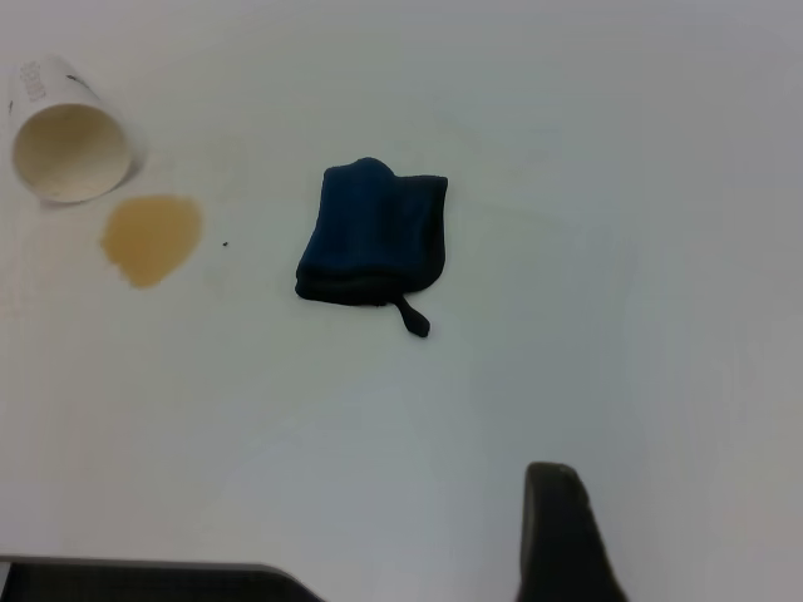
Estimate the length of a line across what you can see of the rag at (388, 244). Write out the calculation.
Actual size ≈ 10.2 cm
Endpoints: (315, 225), (444, 260)
Size in pixels = √((444 - 315)² + (260 - 225)²) = 134 px
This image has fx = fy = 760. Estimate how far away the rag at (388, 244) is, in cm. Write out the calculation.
Depth = focal length × actual size / size in pixels = 760 × 10.2 / 134 = 57.9 cm
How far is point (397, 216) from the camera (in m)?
0.58
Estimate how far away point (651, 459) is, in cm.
47.0
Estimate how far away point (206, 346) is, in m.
0.55
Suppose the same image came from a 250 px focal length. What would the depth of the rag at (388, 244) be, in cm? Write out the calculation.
Depth = focal length × actual size / size in pixels = 250 × 10.2 / 134 = 19.0 cm
